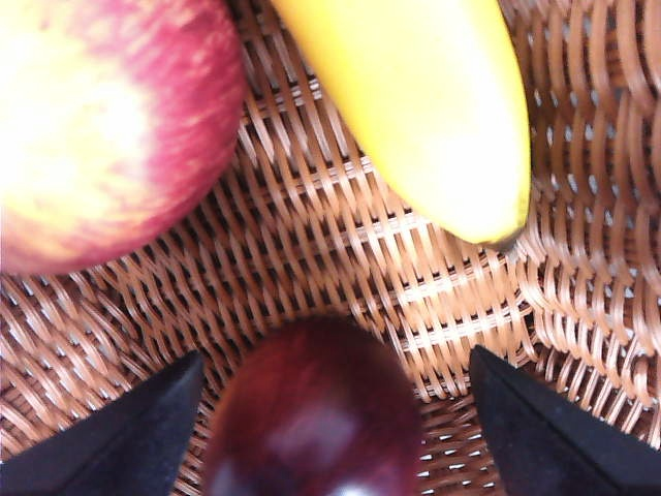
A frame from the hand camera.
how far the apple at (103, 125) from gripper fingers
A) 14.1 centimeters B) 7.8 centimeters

B) 7.8 centimeters

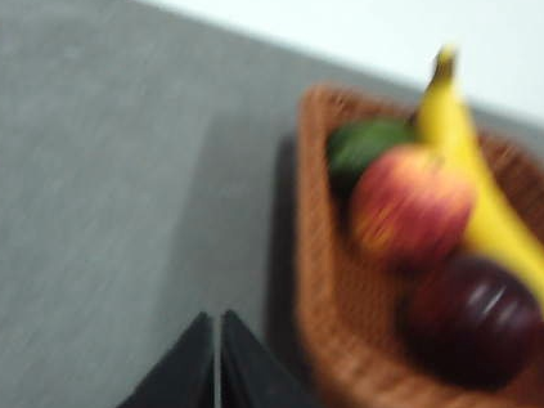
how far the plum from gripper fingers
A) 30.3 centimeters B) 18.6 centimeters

B) 18.6 centimeters

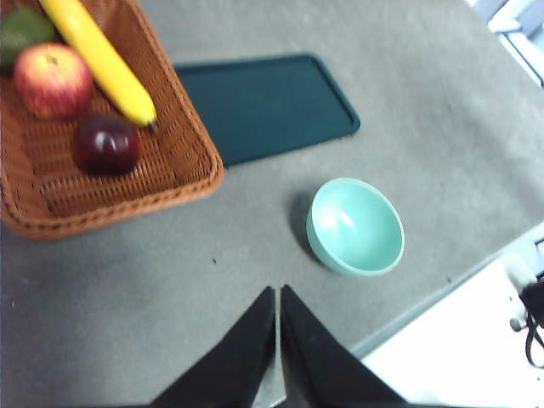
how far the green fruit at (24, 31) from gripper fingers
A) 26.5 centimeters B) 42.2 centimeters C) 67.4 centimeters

B) 42.2 centimeters

